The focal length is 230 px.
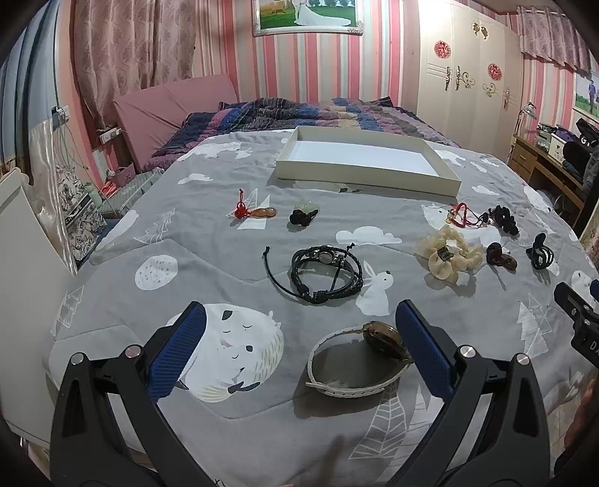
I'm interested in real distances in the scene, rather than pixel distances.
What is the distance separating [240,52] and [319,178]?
3092 mm

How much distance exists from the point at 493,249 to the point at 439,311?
14.1 centimetres

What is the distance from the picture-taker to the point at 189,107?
5.595 feet

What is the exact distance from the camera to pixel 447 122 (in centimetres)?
202.1

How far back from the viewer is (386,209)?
319 mm

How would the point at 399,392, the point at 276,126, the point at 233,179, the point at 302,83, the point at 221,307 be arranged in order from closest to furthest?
1. the point at 399,392
2. the point at 221,307
3. the point at 233,179
4. the point at 276,126
5. the point at 302,83

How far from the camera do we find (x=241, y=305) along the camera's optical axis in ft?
0.68

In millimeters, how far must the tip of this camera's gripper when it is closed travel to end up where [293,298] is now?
86

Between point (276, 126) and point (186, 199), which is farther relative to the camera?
point (276, 126)

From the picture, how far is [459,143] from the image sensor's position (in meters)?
2.15

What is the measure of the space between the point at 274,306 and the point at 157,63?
6.922ft

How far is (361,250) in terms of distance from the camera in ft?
0.85

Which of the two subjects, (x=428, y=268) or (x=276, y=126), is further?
(x=276, y=126)

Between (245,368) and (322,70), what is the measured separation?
3161 millimetres

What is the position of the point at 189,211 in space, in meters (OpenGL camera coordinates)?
(-0.167, 0.042, -0.325)

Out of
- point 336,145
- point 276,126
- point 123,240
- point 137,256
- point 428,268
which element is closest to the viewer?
point 428,268

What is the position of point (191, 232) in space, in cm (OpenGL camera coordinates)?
(-14.4, 0.9, -28.8)

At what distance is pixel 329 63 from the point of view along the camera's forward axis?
7.510ft

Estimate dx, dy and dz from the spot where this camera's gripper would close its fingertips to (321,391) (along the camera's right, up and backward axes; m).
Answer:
(0.015, -0.068, -0.001)

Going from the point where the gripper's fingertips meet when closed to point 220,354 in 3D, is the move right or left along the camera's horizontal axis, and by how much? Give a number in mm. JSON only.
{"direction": "left", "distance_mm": 66}

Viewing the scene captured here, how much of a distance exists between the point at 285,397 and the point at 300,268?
0.13 meters

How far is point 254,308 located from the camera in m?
0.20

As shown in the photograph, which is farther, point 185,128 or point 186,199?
point 185,128

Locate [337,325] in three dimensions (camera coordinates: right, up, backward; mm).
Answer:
(33, -75, -191)

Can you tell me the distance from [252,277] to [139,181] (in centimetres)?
139.4

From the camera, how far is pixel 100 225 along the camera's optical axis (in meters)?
0.70

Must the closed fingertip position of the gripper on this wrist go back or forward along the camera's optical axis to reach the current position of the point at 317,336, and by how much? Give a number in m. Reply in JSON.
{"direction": "forward", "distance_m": 0.053}
